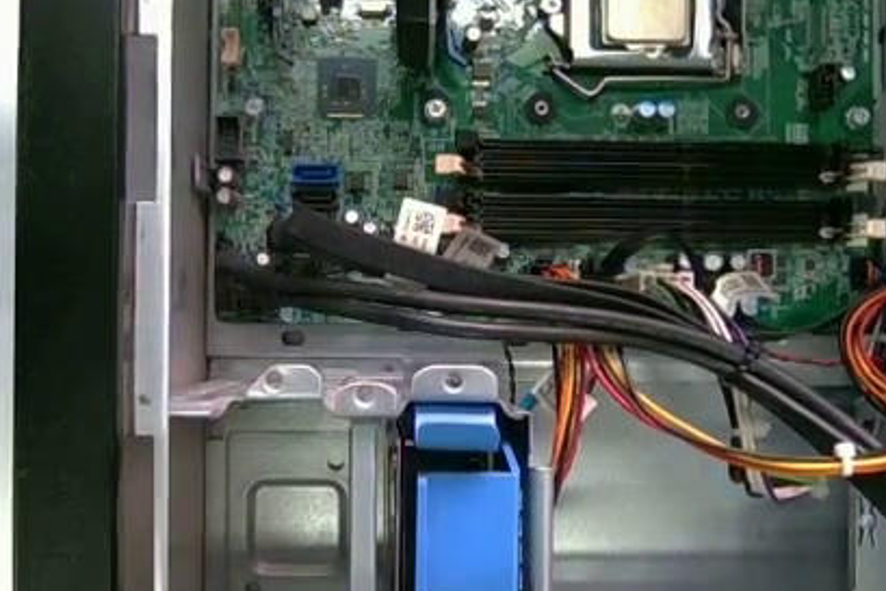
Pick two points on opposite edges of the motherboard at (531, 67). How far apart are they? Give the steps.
Actual size ≈ 24.8 cm
Opposite edges: (215, 67), (874, 67)
Apparent size = 874 - 215 = 659 px
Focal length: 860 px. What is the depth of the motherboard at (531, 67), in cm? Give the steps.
Depth = focal length × actual size / apparent size = 860 × 24.8 / 659 = 32.4 cm
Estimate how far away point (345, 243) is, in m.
0.249
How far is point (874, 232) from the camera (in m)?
0.301
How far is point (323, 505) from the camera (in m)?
0.329
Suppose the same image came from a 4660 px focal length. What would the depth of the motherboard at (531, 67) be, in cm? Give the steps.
Depth = focal length × actual size / apparent size = 4660 × 24.8 / 659 = 175.4 cm
